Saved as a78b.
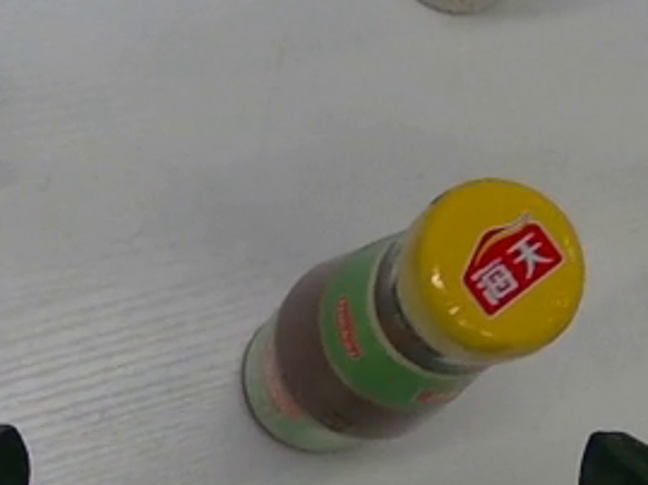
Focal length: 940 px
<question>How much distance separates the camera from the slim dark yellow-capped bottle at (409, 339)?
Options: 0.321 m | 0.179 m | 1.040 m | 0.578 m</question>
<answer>0.179 m</answer>
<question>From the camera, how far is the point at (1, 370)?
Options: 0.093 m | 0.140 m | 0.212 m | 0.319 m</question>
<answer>0.319 m</answer>
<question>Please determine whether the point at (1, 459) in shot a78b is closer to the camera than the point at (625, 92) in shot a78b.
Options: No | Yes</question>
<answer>Yes</answer>
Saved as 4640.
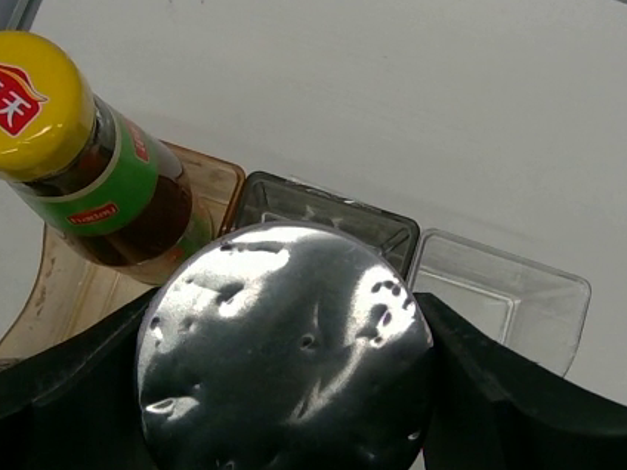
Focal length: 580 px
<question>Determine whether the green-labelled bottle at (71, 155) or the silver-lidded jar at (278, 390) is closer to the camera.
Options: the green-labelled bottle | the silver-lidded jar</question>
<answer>the silver-lidded jar</answer>
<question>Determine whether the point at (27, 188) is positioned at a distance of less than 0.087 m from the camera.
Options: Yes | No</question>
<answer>No</answer>
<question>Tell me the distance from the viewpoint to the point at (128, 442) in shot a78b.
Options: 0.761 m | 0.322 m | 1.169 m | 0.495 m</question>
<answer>0.322 m</answer>
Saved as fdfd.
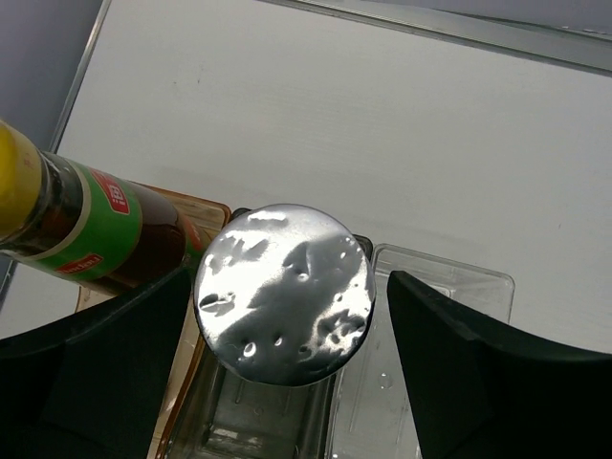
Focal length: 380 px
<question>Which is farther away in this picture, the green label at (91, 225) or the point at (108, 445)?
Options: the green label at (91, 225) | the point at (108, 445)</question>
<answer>the green label at (91, 225)</answer>
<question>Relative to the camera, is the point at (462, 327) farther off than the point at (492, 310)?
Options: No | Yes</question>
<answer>No</answer>
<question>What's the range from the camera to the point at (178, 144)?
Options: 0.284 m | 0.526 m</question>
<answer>0.284 m</answer>
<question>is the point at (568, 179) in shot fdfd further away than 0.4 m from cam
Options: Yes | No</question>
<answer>No</answer>
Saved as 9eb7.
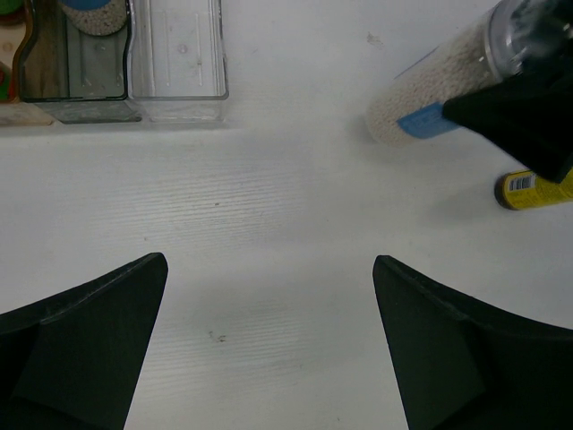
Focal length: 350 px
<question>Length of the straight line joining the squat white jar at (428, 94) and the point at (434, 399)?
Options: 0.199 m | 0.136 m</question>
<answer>0.199 m</answer>
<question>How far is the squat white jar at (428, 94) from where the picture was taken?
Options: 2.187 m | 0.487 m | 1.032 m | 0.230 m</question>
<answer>0.230 m</answer>
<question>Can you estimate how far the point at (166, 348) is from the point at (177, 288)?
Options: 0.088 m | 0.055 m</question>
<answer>0.055 m</answer>
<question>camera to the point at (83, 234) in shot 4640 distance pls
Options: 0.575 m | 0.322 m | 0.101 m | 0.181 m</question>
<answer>0.181 m</answer>
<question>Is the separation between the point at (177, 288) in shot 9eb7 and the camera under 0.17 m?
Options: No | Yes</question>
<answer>No</answer>
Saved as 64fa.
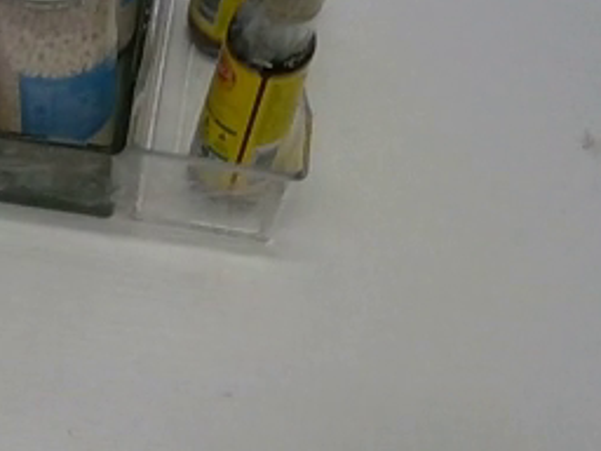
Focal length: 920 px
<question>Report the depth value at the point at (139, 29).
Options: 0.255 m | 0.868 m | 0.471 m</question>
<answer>0.471 m</answer>
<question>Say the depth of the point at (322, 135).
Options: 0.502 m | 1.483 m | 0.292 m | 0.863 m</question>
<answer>0.502 m</answer>
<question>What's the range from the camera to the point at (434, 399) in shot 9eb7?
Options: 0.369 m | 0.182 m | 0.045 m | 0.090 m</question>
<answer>0.090 m</answer>
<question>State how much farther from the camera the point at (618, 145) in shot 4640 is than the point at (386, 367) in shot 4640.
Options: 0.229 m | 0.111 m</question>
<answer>0.229 m</answer>
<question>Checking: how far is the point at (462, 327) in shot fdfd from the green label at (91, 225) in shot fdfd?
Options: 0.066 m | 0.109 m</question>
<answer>0.109 m</answer>
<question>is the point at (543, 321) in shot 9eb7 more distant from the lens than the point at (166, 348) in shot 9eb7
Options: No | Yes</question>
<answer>Yes</answer>
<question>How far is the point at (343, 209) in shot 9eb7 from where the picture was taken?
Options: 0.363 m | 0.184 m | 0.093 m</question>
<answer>0.363 m</answer>
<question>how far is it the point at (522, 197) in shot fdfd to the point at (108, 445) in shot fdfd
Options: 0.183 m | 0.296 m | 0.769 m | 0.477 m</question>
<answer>0.296 m</answer>
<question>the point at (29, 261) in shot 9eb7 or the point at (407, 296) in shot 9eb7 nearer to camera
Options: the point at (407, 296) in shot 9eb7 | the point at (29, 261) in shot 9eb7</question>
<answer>the point at (407, 296) in shot 9eb7</answer>
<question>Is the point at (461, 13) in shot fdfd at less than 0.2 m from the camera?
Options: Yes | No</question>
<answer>No</answer>
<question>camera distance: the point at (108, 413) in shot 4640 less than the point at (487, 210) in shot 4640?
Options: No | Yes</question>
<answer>Yes</answer>
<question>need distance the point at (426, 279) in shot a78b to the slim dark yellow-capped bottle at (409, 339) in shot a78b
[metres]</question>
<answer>0.021 m</answer>
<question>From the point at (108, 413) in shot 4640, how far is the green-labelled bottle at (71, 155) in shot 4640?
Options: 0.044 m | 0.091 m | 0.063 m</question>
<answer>0.063 m</answer>
